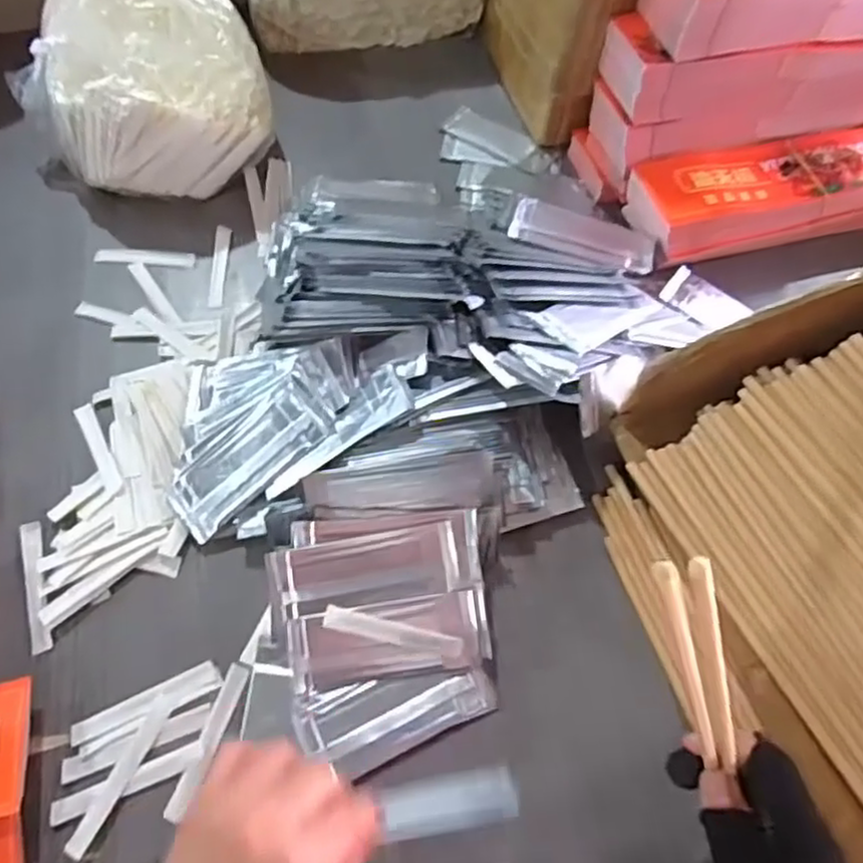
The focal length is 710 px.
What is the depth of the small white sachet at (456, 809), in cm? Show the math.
Endpoints: (379, 819), (518, 791)
Real size ≈ 7.6 cm
Apparent size = sqrt((518 - 379)^2 + (819 - 791)^2) = 142 px
Distance = focal length * real size / apparent size = 710 * 7.6 / 142 = 38.0 cm
